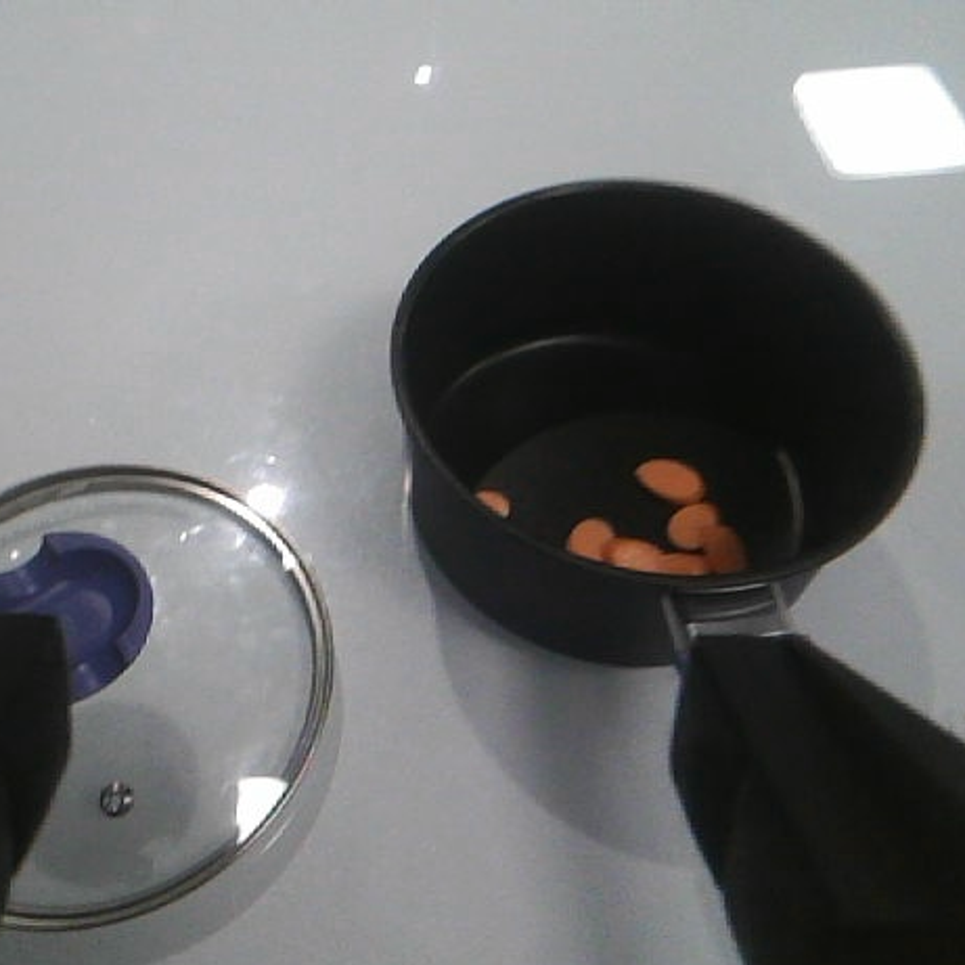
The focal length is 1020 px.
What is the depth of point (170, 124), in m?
0.533
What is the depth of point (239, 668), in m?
0.371
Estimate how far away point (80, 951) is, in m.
0.323
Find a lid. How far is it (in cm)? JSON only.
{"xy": [189, 608], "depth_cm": 38.4}
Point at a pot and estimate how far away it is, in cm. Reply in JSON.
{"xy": [593, 329], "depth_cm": 44.0}
